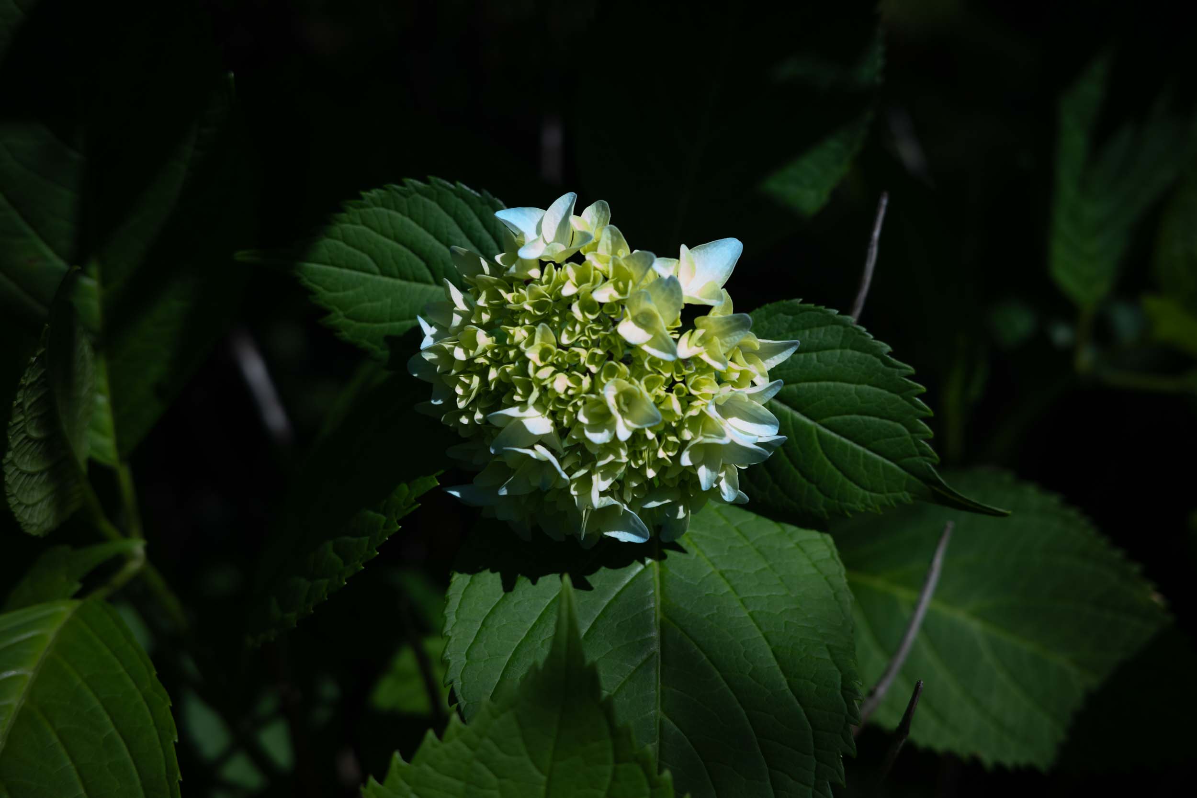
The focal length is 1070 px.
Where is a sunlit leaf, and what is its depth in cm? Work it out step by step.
Location: (844, 422)
Edge pixels: (784, 303), (885, 506)
Size in the image = √((885 - 784)² + (506 - 303)²) = 227 px
True size ≈ 5.8 cm
Depth = focal length · true size / size in the image = 1070 · 5.8 / 227 = 27.3 cm
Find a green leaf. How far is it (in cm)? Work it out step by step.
Location: (995, 617)
Edge pixels: (851, 586), (1136, 648)
Size in the image = √((1136 - 851)² + (648 - 586)²) = 292 px
True size ≈ 10.4 cm
Depth = focal length · true size / size in the image = 1070 · 10.4 / 292 = 38.1 cm
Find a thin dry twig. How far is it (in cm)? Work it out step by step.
Location: (911, 628)
Edge pixels: (863, 724), (952, 523)
Size in the image = √((952 - 863)² + (724 - 523)²) = 220 px
True size ≈ 6.5 cm
Depth = focal length · true size / size in the image = 1070 · 6.5 / 220 = 31.6 cm
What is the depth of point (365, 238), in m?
0.284
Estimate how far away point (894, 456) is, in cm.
26.7
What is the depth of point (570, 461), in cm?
25.4
